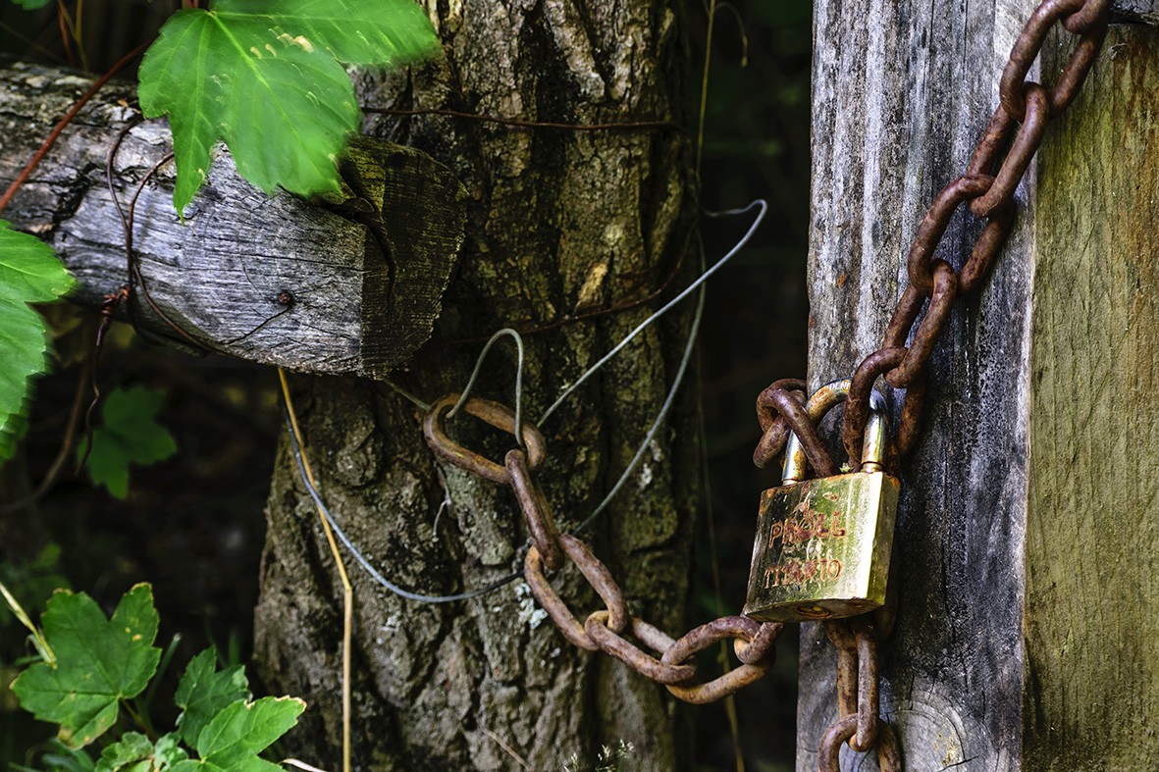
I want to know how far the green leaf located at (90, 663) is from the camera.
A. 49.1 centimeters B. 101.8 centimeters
A
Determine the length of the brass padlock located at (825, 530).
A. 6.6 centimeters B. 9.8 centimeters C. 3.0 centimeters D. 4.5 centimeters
A
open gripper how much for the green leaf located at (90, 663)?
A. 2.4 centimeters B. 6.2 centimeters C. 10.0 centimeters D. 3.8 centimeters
B
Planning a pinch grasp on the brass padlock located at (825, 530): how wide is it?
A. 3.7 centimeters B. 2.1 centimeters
A
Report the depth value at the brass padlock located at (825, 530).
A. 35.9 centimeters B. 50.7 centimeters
A
